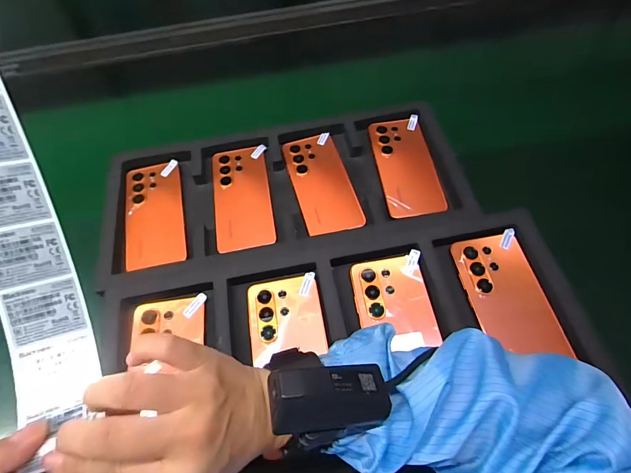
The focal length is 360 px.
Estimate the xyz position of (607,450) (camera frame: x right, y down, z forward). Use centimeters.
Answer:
(15.5, 11.4, 19.4)

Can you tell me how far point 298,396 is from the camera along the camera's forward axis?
0.194 meters

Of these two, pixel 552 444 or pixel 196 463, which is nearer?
pixel 196 463

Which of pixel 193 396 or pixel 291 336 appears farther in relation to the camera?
pixel 291 336

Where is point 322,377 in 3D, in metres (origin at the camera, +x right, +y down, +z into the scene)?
(0.004, 0.080, 0.207)

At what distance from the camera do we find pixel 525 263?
0.405m

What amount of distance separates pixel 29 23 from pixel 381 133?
1.267 m

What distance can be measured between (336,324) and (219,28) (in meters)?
0.784

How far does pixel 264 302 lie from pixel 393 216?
0.202m

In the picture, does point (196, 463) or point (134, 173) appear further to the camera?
point (134, 173)

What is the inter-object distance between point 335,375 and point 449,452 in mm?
88

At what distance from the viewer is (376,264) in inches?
16.21

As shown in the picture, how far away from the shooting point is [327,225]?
1.559 ft

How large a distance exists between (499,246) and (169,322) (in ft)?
1.239

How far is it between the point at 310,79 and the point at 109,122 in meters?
0.542

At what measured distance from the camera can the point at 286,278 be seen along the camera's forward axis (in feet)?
1.352

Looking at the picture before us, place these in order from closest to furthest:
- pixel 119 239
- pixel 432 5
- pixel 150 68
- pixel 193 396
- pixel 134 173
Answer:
pixel 193 396 < pixel 119 239 < pixel 134 173 < pixel 432 5 < pixel 150 68

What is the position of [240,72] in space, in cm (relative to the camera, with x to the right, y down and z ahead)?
(-21.0, -45.9, 102.0)

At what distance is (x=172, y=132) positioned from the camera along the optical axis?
1046 mm

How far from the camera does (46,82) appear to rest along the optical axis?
2.681ft

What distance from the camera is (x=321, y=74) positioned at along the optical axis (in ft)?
3.265

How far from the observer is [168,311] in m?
0.400

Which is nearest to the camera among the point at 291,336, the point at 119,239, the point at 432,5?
the point at 291,336
